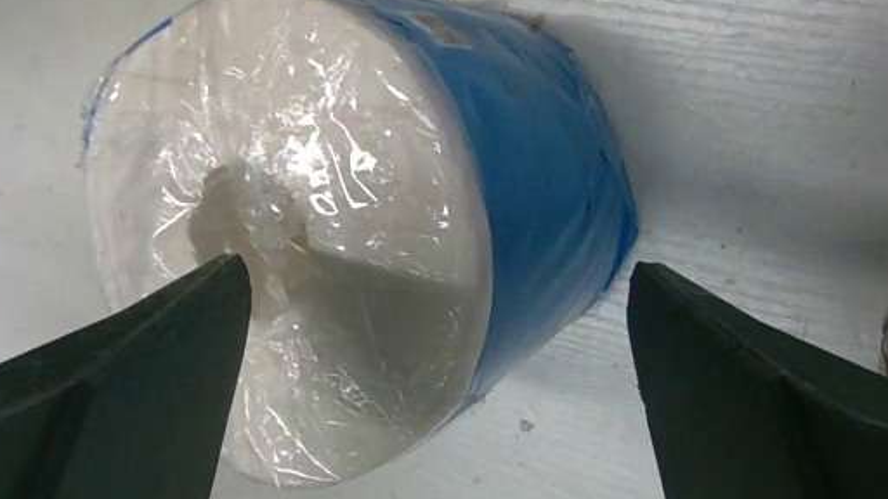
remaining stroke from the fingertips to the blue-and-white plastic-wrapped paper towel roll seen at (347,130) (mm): 19
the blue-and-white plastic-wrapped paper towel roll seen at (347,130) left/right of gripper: left
